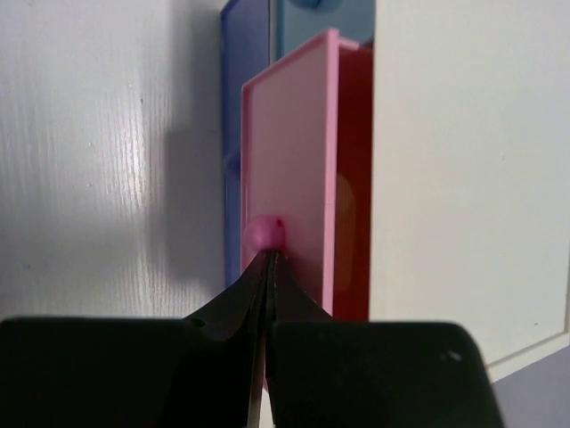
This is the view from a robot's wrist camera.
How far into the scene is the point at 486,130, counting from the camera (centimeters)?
~15.8 centimeters
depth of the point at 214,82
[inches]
~10.1 inches
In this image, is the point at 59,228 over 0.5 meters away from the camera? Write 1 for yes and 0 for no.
0
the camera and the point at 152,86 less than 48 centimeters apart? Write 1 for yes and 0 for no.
1
